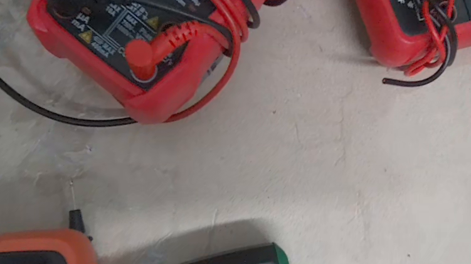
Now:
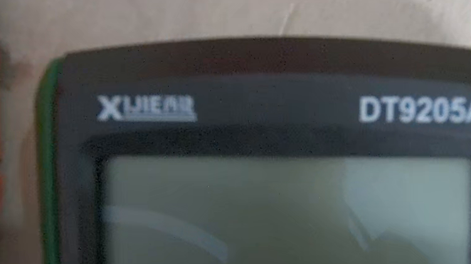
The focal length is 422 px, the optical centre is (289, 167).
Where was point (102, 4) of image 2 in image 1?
[134, 223]
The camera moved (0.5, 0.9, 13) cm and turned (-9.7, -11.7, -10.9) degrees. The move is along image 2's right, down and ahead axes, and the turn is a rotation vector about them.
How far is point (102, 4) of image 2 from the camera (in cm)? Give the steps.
Same point in image 1: (134, 223)
Lens distortion: small, but non-square pixels can throw off triangulation
Depth ≈ 8.1 cm
